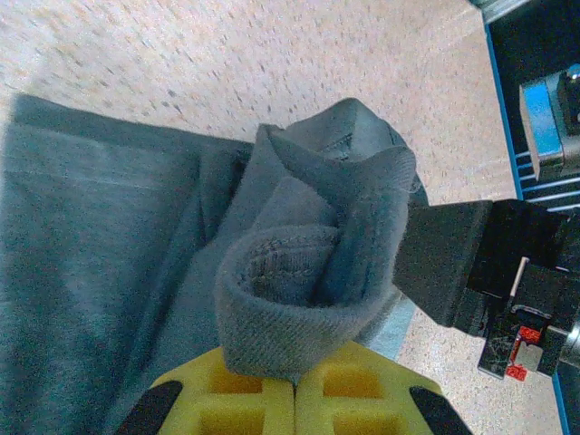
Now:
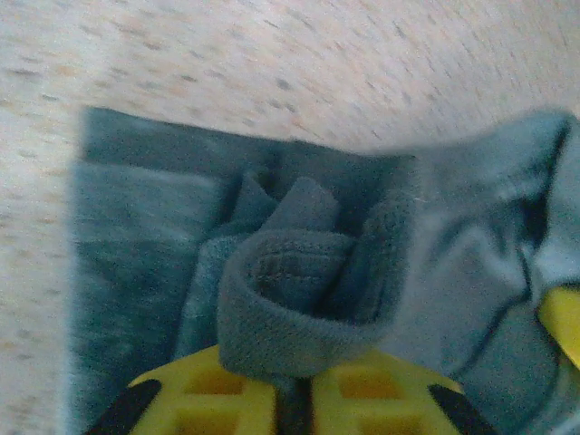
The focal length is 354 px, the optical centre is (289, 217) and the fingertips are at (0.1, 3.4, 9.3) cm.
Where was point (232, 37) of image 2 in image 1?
[135, 62]
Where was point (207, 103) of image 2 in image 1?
[117, 99]
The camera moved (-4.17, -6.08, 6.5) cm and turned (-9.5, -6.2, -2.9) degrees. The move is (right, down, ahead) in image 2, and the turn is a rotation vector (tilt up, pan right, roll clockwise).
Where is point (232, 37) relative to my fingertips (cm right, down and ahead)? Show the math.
In image 1: (135, 62)
Lens distortion: too large to triangulate
Estimated depth ≈ 12.7 cm
Right of the camera = (x - centre x) * depth / focal length = (232 - 289) * 12.7 / 354 = -2.0 cm
Down from the camera = (y - centre y) * depth / focal length = (37 - 217) * 12.7 / 354 = -6.5 cm
From the fingertips = (right, down, depth) - fingertips = (-2.0, -6.5, 12.7) - (0.1, 3.4, 9.3) = (-2.1, -9.9, 3.4) cm
Is that point where the fingertips would close? no
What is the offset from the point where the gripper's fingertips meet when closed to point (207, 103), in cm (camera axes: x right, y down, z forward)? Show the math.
In image 1: (117, 99)
Lens distortion: small
With the camera's turn undone = (117, 99) rotated by (9.5, 6.2, 2.9) degrees = (159, 29)
Disparity in y = 29 - 103 = -74 px
Pixels from centre = 29 - 217 = -188 px
Depth = (focal length * move down - pixels from centre * move ahead) / disparity = (354 * (-6.08) - (-188) * 6.5) / (-74) = (-2152.32 - (-1222)) / (-74) = -930.32 / (-74) = 12.6 cm
Right of the camera = (x - centre x) * depth / focal length = (207 - 289) * 12.6 / 354 = -2.9 cm
Down from the camera = (y - centre y) * depth / focal length = (103 - 217) * 12.6 / 354 = -4.1 cm
From the fingertips = (right, down, depth) - fingertips = (-2.9, -4.1, 12.6) - (0.1, 3.4, 9.3) = (-3.0, -7.5, 3.3) cm
Is that point where the fingertips would close? no
